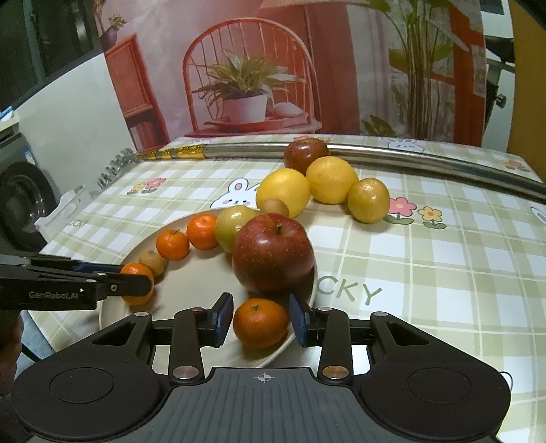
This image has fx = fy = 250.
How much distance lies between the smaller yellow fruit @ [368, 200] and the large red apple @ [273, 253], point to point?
~0.128 m
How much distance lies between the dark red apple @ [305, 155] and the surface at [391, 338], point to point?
~0.274 m
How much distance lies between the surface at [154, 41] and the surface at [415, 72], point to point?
~0.779 m
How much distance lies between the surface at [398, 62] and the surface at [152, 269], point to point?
~0.697 m
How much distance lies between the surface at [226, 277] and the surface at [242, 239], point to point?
~0.064 m
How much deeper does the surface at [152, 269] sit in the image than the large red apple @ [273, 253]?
~0.063 m
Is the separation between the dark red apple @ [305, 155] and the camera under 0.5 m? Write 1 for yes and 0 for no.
1
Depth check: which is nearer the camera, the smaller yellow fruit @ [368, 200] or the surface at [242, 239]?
The surface at [242, 239]
